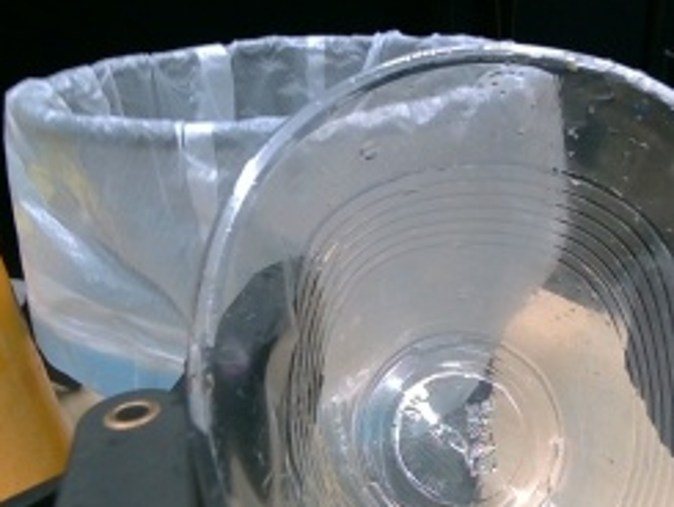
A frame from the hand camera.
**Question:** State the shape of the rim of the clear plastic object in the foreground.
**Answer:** Round

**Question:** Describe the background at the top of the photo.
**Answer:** Dark, nearly black

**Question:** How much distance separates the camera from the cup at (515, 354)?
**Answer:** The depth is 15.5 centimeters.

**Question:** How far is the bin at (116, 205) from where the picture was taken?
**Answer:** It's 22.5 centimeters away.

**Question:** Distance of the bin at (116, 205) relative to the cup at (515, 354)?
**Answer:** Around 14.9 centimeters.

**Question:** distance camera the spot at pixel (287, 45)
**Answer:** Estimated at 39.7 centimeters.

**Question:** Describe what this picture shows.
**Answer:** A clear, round plastic container with ridged rings is seen up close in front of a bin lined with a translucent plastic bag, against a dark background.

